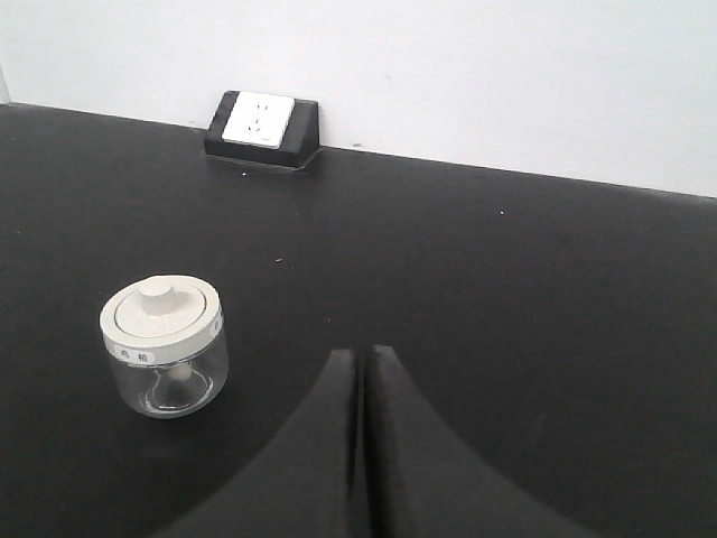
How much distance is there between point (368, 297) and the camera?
1.749ft

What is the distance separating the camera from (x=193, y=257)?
0.584 metres

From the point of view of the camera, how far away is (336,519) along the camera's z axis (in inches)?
2.52

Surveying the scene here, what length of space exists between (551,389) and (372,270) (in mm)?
211

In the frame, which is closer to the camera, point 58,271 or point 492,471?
point 492,471

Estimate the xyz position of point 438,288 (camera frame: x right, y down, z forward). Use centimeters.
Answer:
(8.0, 3.6, 54.7)

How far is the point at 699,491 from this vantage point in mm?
367

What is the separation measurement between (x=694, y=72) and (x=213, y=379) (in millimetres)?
636

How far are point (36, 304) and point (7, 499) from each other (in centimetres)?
21.0

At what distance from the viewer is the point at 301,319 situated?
50.4cm

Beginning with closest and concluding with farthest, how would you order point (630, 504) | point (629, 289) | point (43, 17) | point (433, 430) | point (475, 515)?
point (475, 515) < point (433, 430) < point (630, 504) < point (629, 289) < point (43, 17)

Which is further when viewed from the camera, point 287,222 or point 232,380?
point 287,222

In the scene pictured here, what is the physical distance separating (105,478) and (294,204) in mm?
389

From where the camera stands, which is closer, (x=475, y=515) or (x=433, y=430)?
(x=475, y=515)

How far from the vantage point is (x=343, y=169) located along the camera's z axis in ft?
2.512

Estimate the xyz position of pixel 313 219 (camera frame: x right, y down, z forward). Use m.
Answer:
(-0.054, -0.040, 0.654)

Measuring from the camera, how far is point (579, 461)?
385 mm

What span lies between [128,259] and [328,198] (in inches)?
9.73

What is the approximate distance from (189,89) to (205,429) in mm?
612

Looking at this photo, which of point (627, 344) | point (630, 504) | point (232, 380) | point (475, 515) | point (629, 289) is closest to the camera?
point (475, 515)

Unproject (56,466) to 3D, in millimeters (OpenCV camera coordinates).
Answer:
(-204, 145, 373)

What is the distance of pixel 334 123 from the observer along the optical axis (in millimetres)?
817

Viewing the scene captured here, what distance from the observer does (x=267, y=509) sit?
0.067 meters
